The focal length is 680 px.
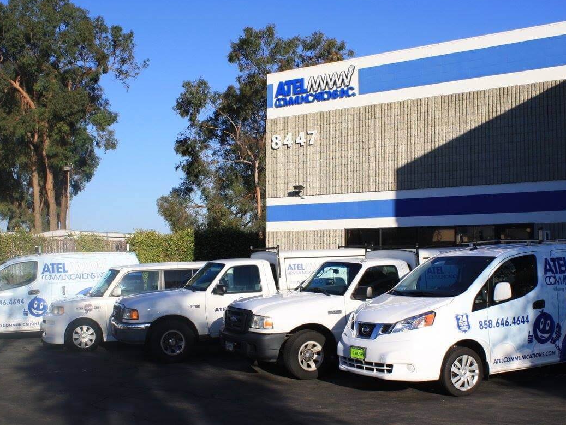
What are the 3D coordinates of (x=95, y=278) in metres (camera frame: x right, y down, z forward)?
(-4.53, 1.59, 16.45)

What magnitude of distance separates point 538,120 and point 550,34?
241 centimetres

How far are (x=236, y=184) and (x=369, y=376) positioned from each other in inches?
1331

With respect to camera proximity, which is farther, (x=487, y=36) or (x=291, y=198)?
(x=291, y=198)

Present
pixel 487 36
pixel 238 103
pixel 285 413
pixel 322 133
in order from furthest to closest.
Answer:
pixel 238 103 → pixel 322 133 → pixel 487 36 → pixel 285 413

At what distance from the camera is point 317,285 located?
39.2ft

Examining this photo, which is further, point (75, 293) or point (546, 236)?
point (75, 293)

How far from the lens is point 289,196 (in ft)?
80.0

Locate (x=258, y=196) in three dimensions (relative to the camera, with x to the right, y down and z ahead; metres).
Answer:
(-1.53, -1.00, 42.45)

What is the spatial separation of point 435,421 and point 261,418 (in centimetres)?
202

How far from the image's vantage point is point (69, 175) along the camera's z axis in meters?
54.2

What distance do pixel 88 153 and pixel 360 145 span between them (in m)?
34.6

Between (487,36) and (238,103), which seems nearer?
(487,36)

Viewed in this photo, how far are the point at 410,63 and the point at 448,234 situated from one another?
552 centimetres

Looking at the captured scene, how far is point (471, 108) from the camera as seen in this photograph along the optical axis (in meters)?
20.4

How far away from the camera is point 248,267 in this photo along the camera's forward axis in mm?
13549

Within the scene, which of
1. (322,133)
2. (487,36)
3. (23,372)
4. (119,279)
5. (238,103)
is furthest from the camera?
(238,103)

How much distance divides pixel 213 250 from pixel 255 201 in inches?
622

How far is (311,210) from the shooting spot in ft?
78.0

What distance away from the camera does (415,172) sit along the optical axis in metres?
21.5

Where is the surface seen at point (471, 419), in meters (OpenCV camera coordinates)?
(2.18, 2.39, 7.85)

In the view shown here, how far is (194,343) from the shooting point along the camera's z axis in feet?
42.4

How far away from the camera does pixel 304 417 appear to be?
8.14 m
